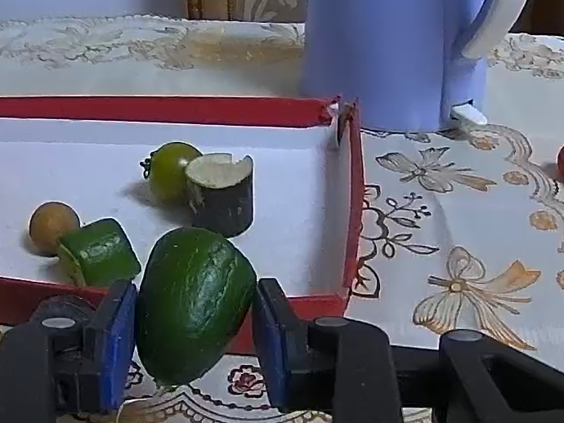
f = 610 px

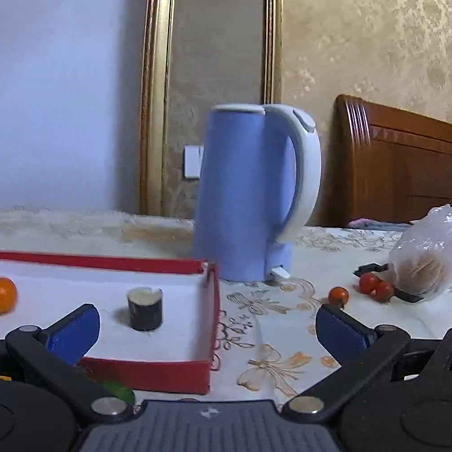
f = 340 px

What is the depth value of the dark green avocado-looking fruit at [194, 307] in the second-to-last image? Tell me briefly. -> Approximately 13.1 centimeters.
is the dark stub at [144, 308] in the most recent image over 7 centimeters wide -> No
